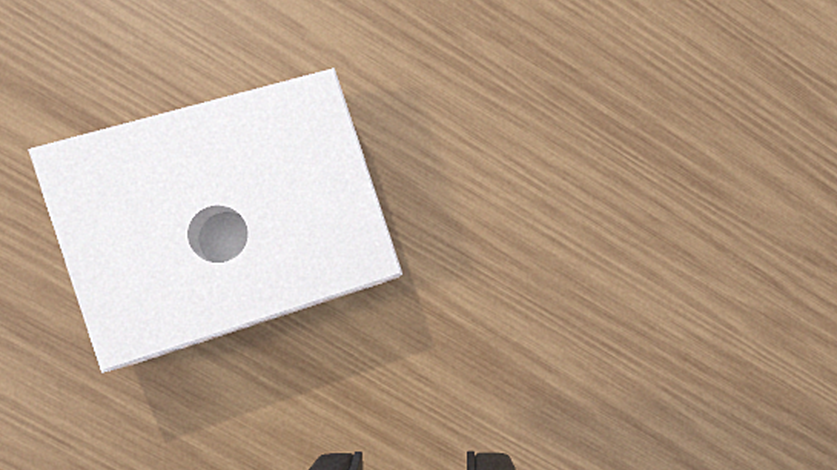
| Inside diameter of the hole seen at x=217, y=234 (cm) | 1.2 |
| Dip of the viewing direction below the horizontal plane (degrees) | 82 |
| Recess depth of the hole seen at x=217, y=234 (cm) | 1.0 |
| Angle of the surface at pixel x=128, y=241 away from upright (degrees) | 90 |
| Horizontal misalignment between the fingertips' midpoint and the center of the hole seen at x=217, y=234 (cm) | 5.7 |
